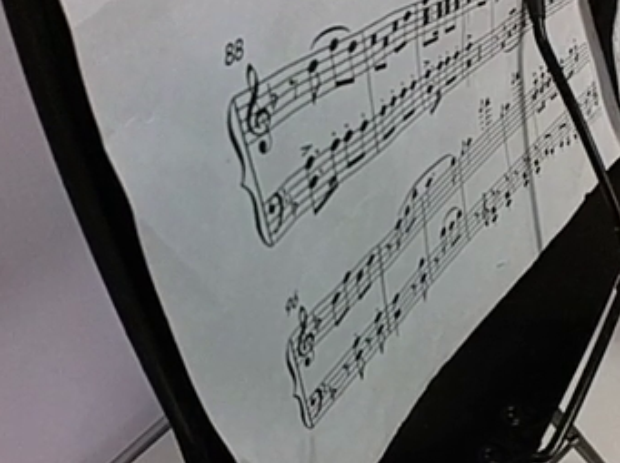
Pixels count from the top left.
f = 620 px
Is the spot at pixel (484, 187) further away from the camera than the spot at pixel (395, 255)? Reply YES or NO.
YES
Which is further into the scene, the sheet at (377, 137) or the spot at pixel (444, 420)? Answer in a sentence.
Of the two, the sheet at (377, 137) and the spot at pixel (444, 420), the farther is the spot at pixel (444, 420).
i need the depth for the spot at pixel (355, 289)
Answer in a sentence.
The spot at pixel (355, 289) has a depth from the camera of 11.3 centimeters.
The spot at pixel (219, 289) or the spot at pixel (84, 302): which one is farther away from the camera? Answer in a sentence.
When the spot at pixel (219, 289) and the spot at pixel (84, 302) are compared by camera distance, the farther is the spot at pixel (84, 302).
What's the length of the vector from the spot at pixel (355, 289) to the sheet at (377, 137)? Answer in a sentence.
The actual distance between the spot at pixel (355, 289) and the sheet at (377, 137) is close to 2.8 centimeters.
